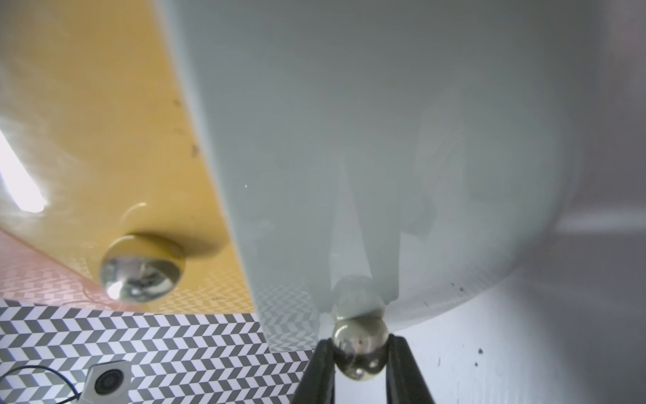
- The surface at [546, 332] further away than the surface at [140, 99]?
- Yep.
- what is distance of the surface at [529, 339] to the camera
- Around 73 mm.
- Tell me if the surface at [561, 332] is beyond 30 mm from the camera.
- Yep.
- Is the surface at [354, 334] farther from the camera than the surface at [443, 331], or is it the other way around?
- The surface at [443, 331].
- Camera-to-surface at [597, 395] range?
- Around 55 mm.
- Length of the straight line joining the surface at [140, 99] and the surface at [561, 332]?
- Around 118 mm.
